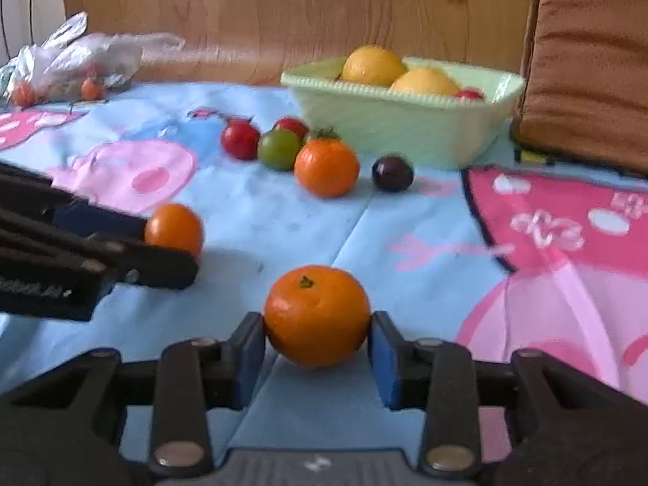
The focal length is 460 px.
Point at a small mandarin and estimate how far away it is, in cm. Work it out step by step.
Location: (317, 317)
Edges: (303, 366), (329, 266)
Span in the image = sqrt((329 - 303)^2 + (366 - 266)^2) = 103 px
Actual span ≈ 3.2 cm
Depth = focal length * actual span / span in the image = 460 * 3.2 / 103 = 14.3 cm
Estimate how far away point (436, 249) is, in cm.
22.3
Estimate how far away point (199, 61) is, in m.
0.60
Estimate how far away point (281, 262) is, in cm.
21.8
